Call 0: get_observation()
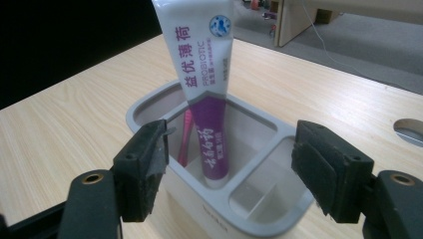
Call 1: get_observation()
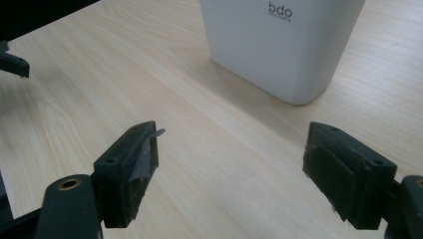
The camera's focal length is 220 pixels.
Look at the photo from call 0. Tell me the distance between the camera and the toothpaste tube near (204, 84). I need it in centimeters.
14.6 cm.

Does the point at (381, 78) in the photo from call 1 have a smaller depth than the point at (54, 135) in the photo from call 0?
Yes.

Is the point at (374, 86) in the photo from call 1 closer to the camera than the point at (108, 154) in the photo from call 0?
Yes.

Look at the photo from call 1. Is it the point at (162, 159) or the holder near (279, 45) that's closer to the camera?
The holder near (279, 45).

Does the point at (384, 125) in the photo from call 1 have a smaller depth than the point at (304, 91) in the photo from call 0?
Yes.

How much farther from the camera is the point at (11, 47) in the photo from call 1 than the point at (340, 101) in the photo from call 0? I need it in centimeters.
5.4 cm.

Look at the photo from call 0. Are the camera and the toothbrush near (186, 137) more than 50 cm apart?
No.

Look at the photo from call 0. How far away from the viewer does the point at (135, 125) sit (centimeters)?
17.0 cm.

